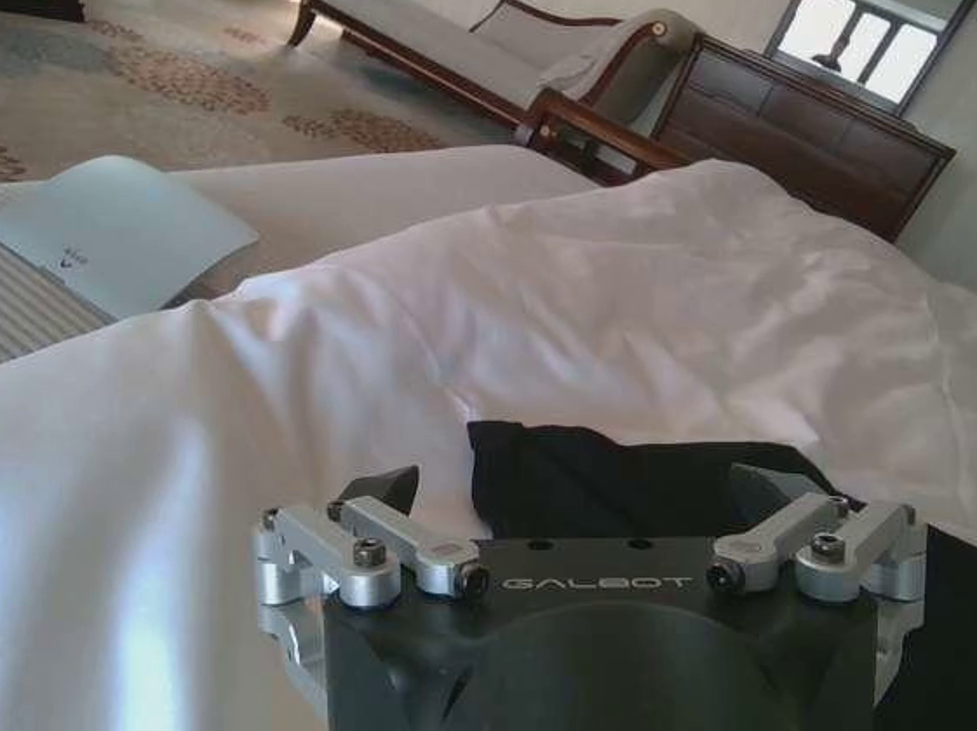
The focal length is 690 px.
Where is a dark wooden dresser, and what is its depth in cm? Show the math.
Location: (847, 157)
Opposite edges: (676, 84), (924, 196)
Size in pixels = sqrt((924 - 676)**2 + (196 - 84)**2) = 272 px
Real size ~ 108.7 cm
Depth = focal length * real size / size in pixels = 690 * 108.7 / 272 = 275.7 cm
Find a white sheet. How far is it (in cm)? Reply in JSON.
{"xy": [681, 305], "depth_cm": 64.6}
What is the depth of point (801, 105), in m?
2.756
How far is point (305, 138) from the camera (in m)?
2.359
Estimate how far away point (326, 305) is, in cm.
34.8
